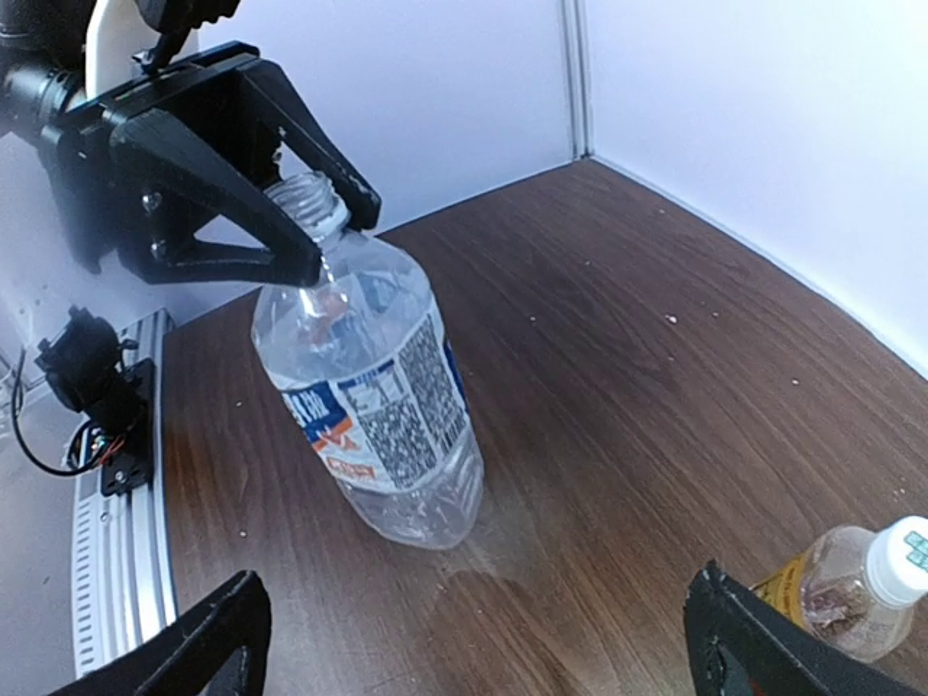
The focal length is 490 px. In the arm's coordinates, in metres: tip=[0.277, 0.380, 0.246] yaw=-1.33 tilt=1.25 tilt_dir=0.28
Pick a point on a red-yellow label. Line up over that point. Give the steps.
Red-yellow label: at (777, 590)
Where the gripper would land: below the image
Offset right in the image ≈ 0.121 m
Offset up in the image ≈ 0.022 m
Image right, in the arm's axes = (cos(yaw), sin(yaw)) = (cos(-1.33), sin(-1.33)) = (0.238, -0.971)
Image up, in the arm's axes = (-sin(yaw), cos(yaw)) = (0.971, 0.238)
Move = offset right * image right + offset up * image up = 0.121 * (0.238, -0.971) + 0.022 * (0.971, 0.238) = (0.050, -0.112) m
New position = tip + move = (0.277, 0.380) + (0.050, -0.112) = (0.327, 0.268) m
Distance to move = sqrt(0.050^2 + (-0.112)^2) = 0.123 m
Lined up already (within 0.02 m)? 0.123 >= 0.02, so no
